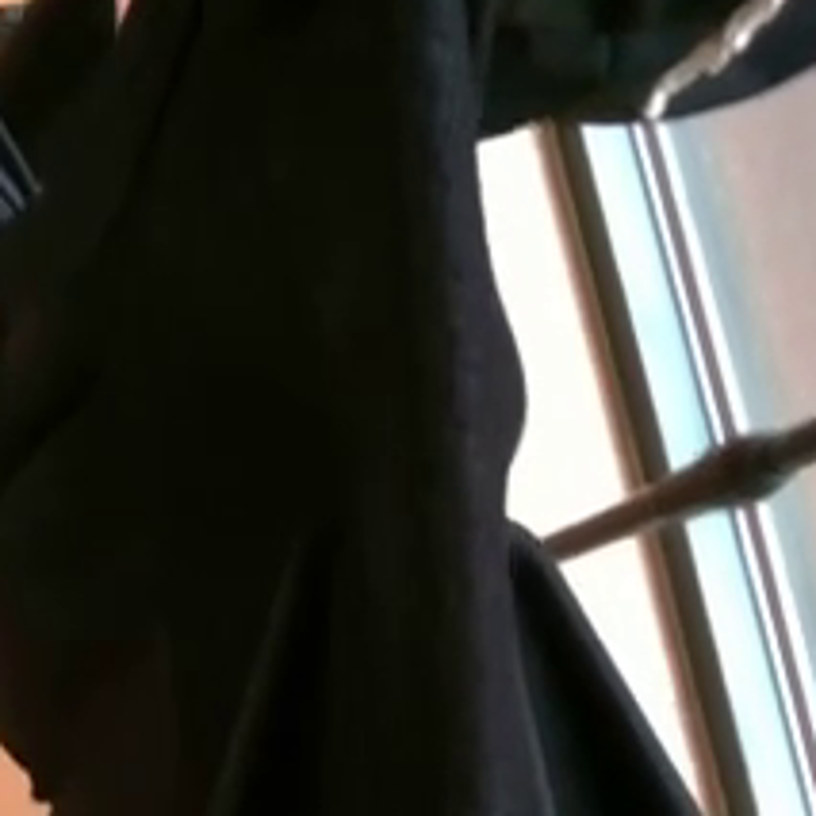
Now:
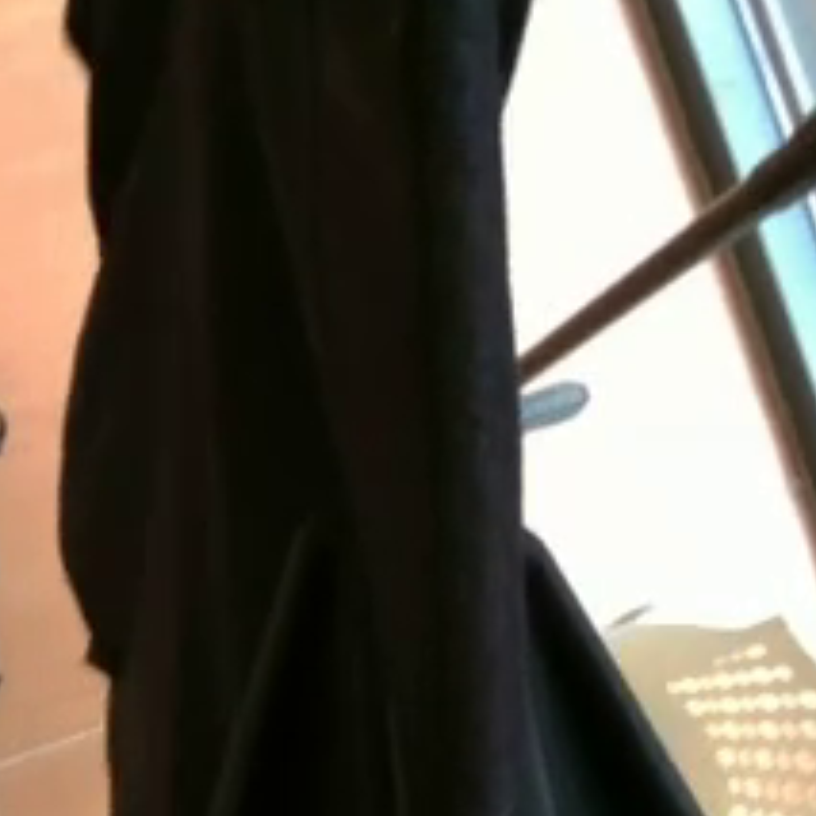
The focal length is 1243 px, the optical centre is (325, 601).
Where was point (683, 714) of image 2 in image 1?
out of view
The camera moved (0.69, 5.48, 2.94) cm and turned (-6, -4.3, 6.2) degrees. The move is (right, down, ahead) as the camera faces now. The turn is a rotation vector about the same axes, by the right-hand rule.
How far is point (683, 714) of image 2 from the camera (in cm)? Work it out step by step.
Same point in image 1: out of view, so can't triangulate
Depth by eye ~ 124.0 cm
